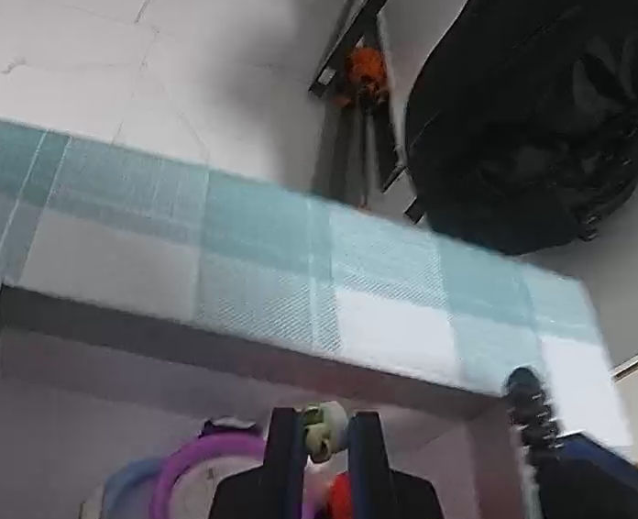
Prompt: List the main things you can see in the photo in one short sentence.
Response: I can see an open box with a few items in it, a checked cloth, a black bag, a dark metal frame with something orange on it, and a black gripper holding a small object.

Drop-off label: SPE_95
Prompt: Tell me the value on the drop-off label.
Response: The drop-off label says SPE_95.

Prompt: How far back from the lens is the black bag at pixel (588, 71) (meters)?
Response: 0.408

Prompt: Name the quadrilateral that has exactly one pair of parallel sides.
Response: A trapezoid (or trapezium)

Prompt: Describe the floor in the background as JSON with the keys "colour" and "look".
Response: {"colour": "whitish grey", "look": "smooth with faint vein-like lines"}

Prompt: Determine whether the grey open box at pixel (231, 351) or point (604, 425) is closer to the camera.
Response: grey open box at pixel (231, 351)

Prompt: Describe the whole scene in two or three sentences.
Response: A black two-fingered gripper holds a small pale green and cream object over an open box that has a purple ring-shaped item and other things inside. Beyond the box's edge is a teal and white checked cloth. Further back, a black bag and a dark frame with something orange on it are on a pale floor.

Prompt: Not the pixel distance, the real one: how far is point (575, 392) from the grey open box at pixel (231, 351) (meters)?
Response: 0.244

